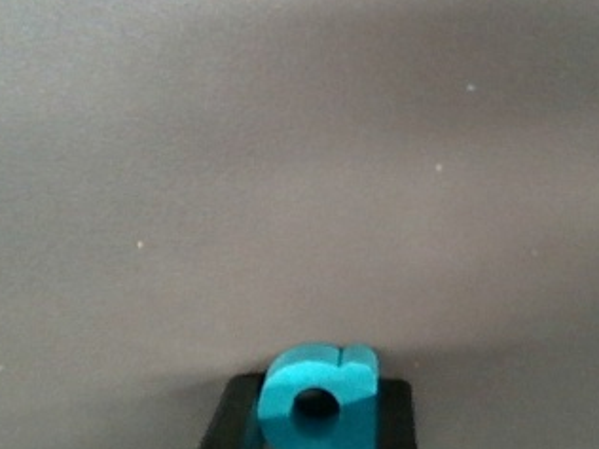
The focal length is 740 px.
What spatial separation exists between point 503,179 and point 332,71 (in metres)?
0.039

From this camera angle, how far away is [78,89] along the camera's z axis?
145mm

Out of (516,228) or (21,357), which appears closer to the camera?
(516,228)

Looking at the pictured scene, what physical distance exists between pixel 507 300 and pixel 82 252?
0.288 ft

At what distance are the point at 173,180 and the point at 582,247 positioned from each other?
0.083 metres

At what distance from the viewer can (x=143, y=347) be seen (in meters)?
0.162

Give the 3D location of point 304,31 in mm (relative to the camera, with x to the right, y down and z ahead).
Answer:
(1, -36, 136)

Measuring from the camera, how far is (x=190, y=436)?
16.8 centimetres

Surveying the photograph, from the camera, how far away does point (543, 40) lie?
0.131 m

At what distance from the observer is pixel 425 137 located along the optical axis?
14.0 cm

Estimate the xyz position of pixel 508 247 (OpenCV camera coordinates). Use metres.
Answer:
(0.042, 0.005, 0.146)

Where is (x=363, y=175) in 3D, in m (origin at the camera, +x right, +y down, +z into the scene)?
(0.013, -0.010, 0.144)

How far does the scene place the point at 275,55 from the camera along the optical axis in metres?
0.138

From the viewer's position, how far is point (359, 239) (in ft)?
0.487

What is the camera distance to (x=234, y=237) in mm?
152

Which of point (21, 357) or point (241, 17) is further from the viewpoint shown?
point (21, 357)

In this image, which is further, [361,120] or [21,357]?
[21,357]

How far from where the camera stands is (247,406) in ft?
0.494

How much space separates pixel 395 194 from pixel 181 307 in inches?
2.01
